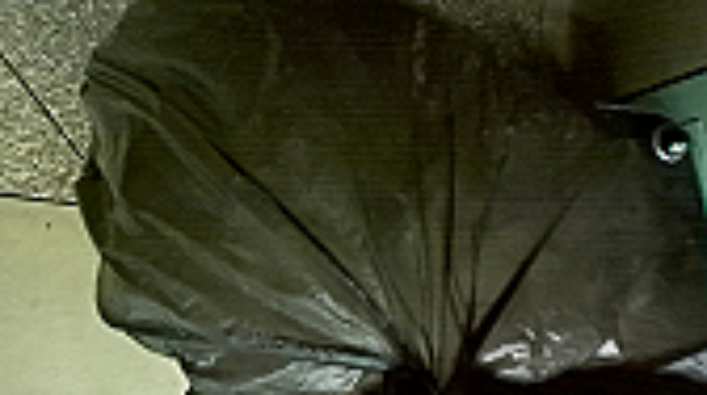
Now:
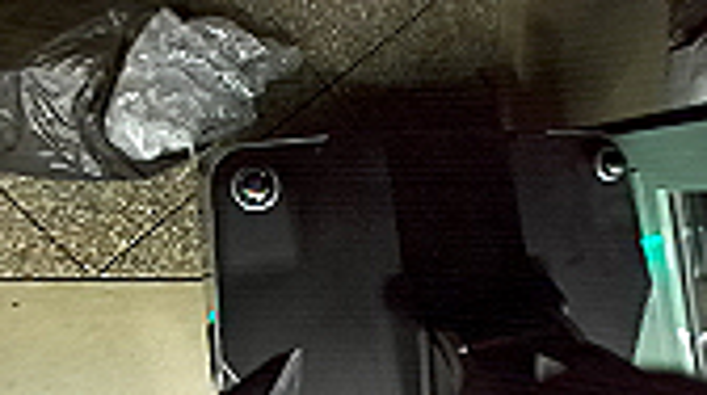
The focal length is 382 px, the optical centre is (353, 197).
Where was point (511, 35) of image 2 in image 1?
[557, 31]
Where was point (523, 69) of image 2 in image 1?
[570, 66]
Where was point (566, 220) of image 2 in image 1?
[614, 195]
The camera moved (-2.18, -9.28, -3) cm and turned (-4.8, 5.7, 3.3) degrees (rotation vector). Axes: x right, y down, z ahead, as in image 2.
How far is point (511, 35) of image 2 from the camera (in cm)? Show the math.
Same point in image 1: (557, 31)
Lens distortion: small
Without the rotation = (557, 31) rotated by (4.8, -5.7, -3.3) degrees = (507, -10)
Parallax in y = -10 − 35 = -45 px
Pixels from centre = -10 − 197 = -207 px
Depth = (focal length × move down − pixels from centre × move ahead) / parallax = (382 × (-9.28) − (-207) × (-3)) / (-45) = (-3544.96 − 621) / (-45) = -4165.96 / (-45) = 92.6 cm
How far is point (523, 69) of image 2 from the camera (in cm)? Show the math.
Same point in image 1: (570, 66)
Lens distortion: small
Without the rotation = (570, 66) rotated by (4.8, -5.7, -3.3) degrees = (520, 25)
Parallax in y = 25 − 69 = -44 px
Pixels from centre = 25 − 197 = -172 px
Depth = (focal length × move down − pixels from centre × move ahead) / parallax = (382 × (-9.28) − (-172) × (-3)) / (-44) = (-3544.96 − 516) / (-44) = -4060.96 / (-44) = 92.3 cm
